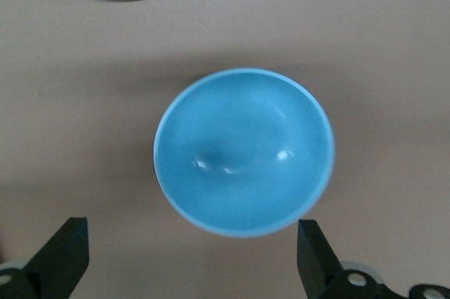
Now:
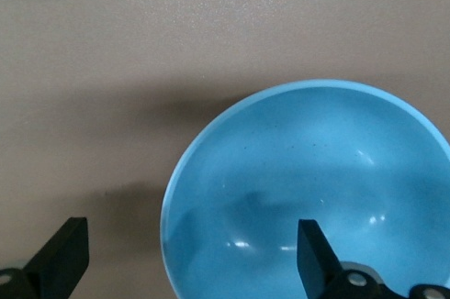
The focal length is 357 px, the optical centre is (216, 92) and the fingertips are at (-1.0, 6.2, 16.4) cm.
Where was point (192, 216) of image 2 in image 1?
[173, 146]
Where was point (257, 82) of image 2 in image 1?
[218, 64]
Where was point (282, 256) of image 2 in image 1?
[225, 173]
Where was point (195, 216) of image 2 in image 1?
[174, 146]
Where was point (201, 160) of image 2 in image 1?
[179, 113]
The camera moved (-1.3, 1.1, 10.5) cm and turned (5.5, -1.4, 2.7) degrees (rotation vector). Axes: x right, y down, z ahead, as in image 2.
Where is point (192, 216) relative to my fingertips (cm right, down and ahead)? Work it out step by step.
In image 1: (173, 146)
Lens distortion: small
With the camera's turn undone = (173, 146) rotated by (-5.5, 1.4, -2.7) degrees = (185, 183)
Disparity in y = 183 - 216 = -33 px
Pixels from centre = 183 - 92 = 91 px
Depth = (focal length * move down - pixels from centre * move ahead) / disparity = (357 * 1.1 - 91 * 10.5) / (-33) = (392.7 - 955.5) / (-33) = -562.8 / (-33) = 17.1 cm
Right of the camera = (x - centre x) * depth / focal length = (192 - 216) * 17.1 / 357 = -1.1 cm
Down from the camera = (y - centre y) * depth / focal length = (216 - 92) * 17.1 / 357 = 5.9 cm
From the fingertips = (right, down, depth) - fingertips = (-1.1, 5.9, 17.1) - (-1.0, 6.2, 16.4) = (-0.1, -0.3, 0.7) cm
Between the fingers? maybe
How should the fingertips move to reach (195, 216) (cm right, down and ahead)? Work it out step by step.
In image 1: (174, 146)
Lens distortion: small
With the camera's turn undone = (174, 146) rotated by (-5.5, 1.4, -2.7) degrees = (186, 183)
Disparity in y = 183 - 216 = -33 px
Pixels from centre = 183 - 92 = 91 px
Depth = (focal length * move down - pixels from centre * move ahead) / disparity = (357 * 1.1 - 91 * 10.5) / (-33) = (392.7 - 955.5) / (-33) = -562.8 / (-33) = 17.1 cm
Right of the camera = (x - centre x) * depth / focal length = (195 - 216) * 17.1 / 357 = -1.0 cm
Down from the camera = (y - centre y) * depth / focal length = (216 - 92) * 17.1 / 357 = 5.9 cm
From the fingertips = (right, down, depth) - fingertips = (-1.0, 5.9, 17.1) - (-1.0, 6.2, 16.4) = (0.0, -0.3, 0.7) cm
Between the fingers? maybe
